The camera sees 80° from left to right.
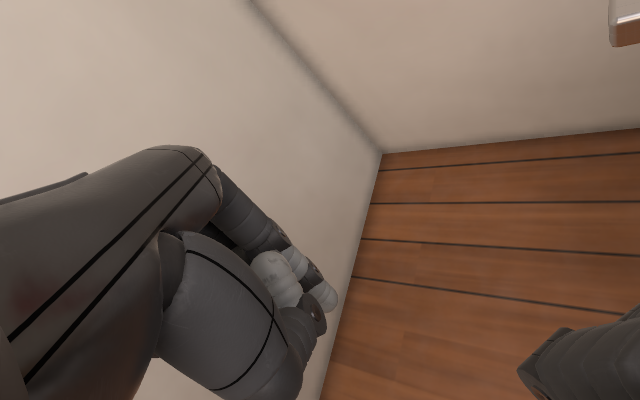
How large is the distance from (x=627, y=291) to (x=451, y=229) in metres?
0.286

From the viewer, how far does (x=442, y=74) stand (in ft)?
2.163

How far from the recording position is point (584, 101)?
24.62 inches

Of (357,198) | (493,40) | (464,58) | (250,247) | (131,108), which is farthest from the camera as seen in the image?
(357,198)

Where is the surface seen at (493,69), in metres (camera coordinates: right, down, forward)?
(0.283, -0.213, 0.618)

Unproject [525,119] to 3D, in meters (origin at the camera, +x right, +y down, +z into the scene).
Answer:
(0.380, -0.149, 0.702)

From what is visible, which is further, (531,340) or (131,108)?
(531,340)

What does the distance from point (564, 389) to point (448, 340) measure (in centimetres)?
66.2

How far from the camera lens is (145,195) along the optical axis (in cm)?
7.8

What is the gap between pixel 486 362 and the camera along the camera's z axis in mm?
616

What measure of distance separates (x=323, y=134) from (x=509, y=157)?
37.4 cm

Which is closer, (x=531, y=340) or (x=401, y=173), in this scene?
(x=531, y=340)

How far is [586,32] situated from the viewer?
51.7 centimetres

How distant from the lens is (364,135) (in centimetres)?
89.6

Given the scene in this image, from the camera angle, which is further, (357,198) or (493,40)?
(357,198)

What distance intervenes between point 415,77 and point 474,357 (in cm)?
49.2

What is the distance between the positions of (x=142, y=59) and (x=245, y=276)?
1.645ft

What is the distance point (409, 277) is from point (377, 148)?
0.337 metres

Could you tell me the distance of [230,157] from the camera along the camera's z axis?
59.6 cm

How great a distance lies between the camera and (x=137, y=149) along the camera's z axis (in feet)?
1.587

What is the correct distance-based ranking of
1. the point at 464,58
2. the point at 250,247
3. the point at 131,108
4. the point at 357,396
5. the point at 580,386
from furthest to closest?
1. the point at 357,396
2. the point at 464,58
3. the point at 131,108
4. the point at 250,247
5. the point at 580,386

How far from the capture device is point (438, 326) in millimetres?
686

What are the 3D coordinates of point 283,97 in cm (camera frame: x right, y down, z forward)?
(-6.6, -18.6, 68.8)
